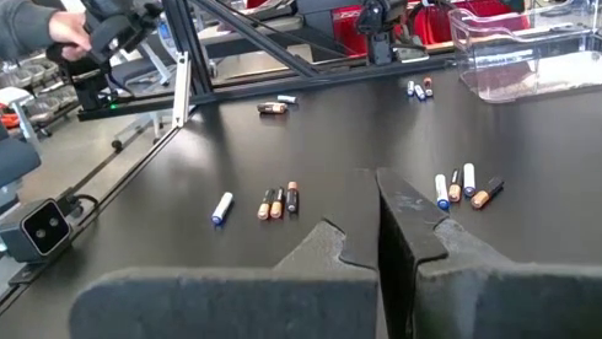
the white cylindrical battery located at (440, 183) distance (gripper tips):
0.296 metres.
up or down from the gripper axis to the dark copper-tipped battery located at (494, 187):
Down.
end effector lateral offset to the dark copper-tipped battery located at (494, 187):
0.139 metres right.
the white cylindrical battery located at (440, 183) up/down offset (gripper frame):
0.136 metres down.
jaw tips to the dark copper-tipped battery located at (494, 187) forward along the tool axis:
0.224 metres.
